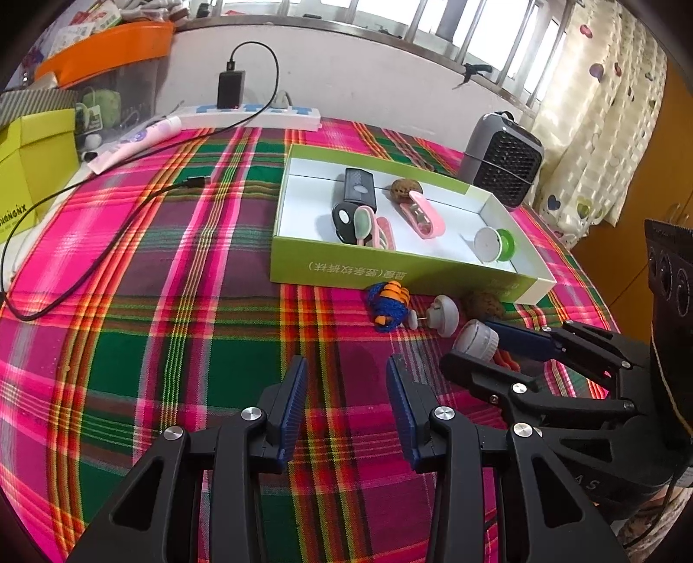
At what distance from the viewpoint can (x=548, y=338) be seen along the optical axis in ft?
0.409

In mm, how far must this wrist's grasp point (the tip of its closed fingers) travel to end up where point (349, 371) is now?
6

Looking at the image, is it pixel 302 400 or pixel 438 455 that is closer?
pixel 438 455

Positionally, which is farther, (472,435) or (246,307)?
(246,307)

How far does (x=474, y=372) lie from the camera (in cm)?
11.9

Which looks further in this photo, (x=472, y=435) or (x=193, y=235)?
(x=193, y=235)

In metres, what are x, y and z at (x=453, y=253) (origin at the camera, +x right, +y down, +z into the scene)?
(0.096, -0.037, 0.224)

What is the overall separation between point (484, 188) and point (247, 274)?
313 millimetres

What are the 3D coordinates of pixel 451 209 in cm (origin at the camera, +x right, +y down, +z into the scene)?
(12.2, -9.8, 28.0)

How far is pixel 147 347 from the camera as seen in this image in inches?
4.33

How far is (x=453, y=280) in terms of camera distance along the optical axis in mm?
168

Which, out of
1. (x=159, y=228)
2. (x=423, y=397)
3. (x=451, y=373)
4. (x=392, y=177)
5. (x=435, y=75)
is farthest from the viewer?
(x=435, y=75)

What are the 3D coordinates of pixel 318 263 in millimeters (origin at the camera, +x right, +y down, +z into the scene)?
(-15, -17, 145)

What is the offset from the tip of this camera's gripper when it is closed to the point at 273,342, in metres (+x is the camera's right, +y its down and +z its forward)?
(-0.037, -0.010, 0.002)

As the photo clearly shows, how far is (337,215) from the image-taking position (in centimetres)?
16.9

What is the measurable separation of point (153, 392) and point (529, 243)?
31.8 cm

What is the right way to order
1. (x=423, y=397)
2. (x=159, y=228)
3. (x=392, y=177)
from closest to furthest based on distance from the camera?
1. (x=423, y=397)
2. (x=159, y=228)
3. (x=392, y=177)

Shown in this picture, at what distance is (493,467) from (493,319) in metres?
0.114

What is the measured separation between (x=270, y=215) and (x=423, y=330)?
14.1 cm

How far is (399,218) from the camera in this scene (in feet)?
0.776

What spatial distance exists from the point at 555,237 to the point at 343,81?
523 mm

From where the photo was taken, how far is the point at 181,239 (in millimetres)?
160

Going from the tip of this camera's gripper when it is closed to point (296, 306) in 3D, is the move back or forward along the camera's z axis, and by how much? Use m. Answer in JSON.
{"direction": "forward", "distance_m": 0.019}

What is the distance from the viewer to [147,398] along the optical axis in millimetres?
95

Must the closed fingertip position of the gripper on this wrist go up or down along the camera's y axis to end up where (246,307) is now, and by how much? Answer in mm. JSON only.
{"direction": "up", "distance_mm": 27}

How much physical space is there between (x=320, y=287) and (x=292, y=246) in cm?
3.8

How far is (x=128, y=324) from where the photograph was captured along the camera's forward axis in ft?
0.371
